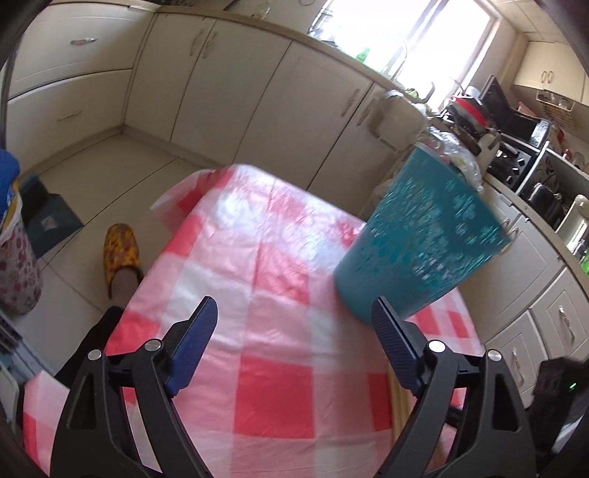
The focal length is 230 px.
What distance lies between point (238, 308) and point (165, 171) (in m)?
1.011

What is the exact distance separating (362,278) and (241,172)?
0.701 ft

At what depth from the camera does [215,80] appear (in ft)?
2.530

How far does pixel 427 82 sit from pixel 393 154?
0.856 meters

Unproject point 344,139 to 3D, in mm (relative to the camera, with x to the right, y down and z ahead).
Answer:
(216, -425, 883)

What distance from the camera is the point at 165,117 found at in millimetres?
882

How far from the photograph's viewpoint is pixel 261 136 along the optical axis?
3.029ft

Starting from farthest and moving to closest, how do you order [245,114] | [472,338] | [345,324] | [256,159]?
[256,159]
[245,114]
[472,338]
[345,324]

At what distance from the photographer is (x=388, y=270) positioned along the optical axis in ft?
0.594

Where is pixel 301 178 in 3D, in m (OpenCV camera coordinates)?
(0.036, -0.282, 1.019)

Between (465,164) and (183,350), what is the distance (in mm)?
910

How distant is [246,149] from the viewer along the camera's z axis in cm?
96.6

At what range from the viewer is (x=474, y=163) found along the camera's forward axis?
594 millimetres

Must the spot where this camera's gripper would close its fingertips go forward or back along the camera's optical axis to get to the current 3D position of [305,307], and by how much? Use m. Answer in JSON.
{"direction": "forward", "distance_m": 0.064}

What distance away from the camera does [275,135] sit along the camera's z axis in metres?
0.916

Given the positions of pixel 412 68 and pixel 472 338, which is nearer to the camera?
pixel 472 338

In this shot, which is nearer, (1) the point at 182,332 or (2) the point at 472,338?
(1) the point at 182,332

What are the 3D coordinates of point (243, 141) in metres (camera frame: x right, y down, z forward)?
(-0.228, -0.445, 0.945)

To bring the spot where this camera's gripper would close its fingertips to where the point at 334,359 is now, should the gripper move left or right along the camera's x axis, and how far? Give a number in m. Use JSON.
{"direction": "right", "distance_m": 0.034}

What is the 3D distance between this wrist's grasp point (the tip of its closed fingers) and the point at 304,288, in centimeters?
8.3

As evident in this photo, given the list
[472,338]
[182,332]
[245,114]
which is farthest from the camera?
[245,114]

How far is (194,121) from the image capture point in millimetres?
898

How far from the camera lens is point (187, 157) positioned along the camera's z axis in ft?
3.325

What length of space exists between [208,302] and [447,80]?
6.033 ft

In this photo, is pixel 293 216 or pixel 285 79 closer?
pixel 293 216

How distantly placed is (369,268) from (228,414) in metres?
0.164

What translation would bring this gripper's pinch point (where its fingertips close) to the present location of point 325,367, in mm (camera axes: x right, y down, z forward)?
(25, 67, 27)
